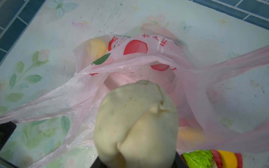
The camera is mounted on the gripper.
[request] Let me check the distance from the plastic bag at (x=81, y=98) to point (x=217, y=101).
a: 0.76 meters
b: 0.10 meters
c: 0.39 meters
d: 0.20 meters
[reply] c
[request] Tell me the distance between point (x=42, y=5) and point (x=64, y=25).
a: 0.07 meters
b: 0.22 meters
c: 0.04 meters
d: 0.13 meters
[reply] d
[request] How far is point (x=174, y=162) to point (x=166, y=18)?
a: 0.83 meters
b: 0.11 meters
c: 0.43 meters
d: 0.22 meters
[reply] c
[request] For the plastic bag at (x=81, y=98) and point (x=44, y=143), whose distance to the camera is larger?
a: the plastic bag at (x=81, y=98)
b: point (x=44, y=143)
[reply] b
[request] How far back from the lens is point (x=174, y=162)?
a: 0.11 meters
b: 0.06 meters
[reply] b
[request] Quick one: depth of point (x=217, y=101)?
a: 0.15 meters
b: 0.08 meters
c: 0.61 meters
d: 0.30 meters
[reply] d
